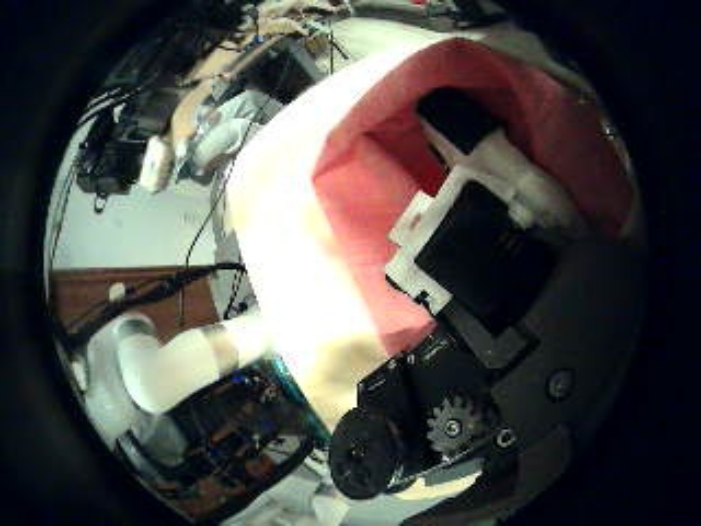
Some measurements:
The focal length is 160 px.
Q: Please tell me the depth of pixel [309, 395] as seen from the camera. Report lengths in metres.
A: Its depth is about 0.255 m.
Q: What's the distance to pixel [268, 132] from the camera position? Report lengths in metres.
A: Looks like 0.302 m.
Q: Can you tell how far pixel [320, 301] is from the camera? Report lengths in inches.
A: Estimated at 9.6 in.
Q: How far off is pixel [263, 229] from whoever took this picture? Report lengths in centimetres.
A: Somewhere near 29.1 cm.
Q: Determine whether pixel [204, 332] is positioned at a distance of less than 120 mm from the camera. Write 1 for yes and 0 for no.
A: 0
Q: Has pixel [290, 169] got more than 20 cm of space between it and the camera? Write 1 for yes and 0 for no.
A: 1
